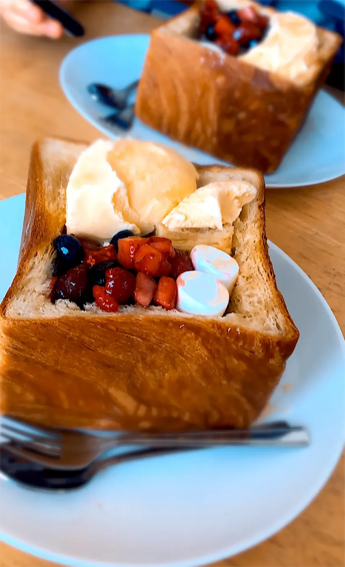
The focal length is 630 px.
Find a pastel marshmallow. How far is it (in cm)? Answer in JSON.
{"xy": [201, 294], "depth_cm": 26.5}
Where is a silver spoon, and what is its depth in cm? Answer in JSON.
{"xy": [111, 95], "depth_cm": 45.4}
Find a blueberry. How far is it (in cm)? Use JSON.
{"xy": [68, 250], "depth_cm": 27.5}
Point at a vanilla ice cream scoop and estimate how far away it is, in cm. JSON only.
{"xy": [125, 188], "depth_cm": 29.2}
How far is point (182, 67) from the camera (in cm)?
41.0
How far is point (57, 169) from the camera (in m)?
0.33
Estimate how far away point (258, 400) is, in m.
0.27
